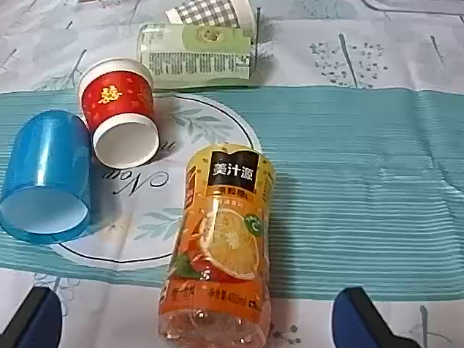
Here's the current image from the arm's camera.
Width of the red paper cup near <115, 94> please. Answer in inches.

2.3 in.

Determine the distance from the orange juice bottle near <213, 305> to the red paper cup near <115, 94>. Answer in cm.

20.4 cm.

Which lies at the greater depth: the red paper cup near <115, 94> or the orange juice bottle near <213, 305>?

The red paper cup.

